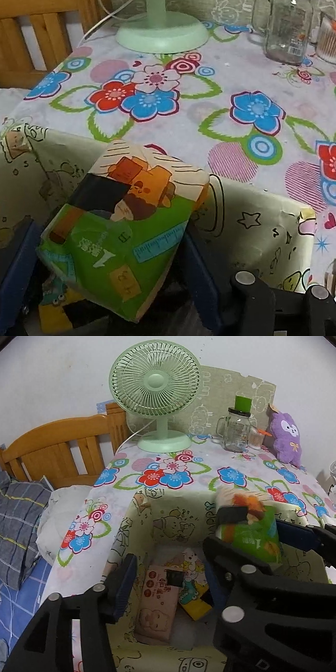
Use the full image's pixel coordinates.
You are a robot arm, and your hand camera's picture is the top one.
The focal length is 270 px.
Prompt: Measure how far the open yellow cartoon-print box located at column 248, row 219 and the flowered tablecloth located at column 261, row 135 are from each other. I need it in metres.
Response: Roughly 0.183 m.

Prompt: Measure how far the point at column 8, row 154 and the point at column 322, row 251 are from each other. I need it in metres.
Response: Roughly 0.271 m.

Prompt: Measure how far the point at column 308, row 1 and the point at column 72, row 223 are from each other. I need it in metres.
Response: Roughly 0.448 m.

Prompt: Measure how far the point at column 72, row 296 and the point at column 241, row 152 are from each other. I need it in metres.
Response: Roughly 0.214 m.

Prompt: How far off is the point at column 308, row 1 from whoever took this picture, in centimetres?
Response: I'd say 32.8 cm.

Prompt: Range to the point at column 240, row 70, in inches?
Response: Looks like 15.5 in.

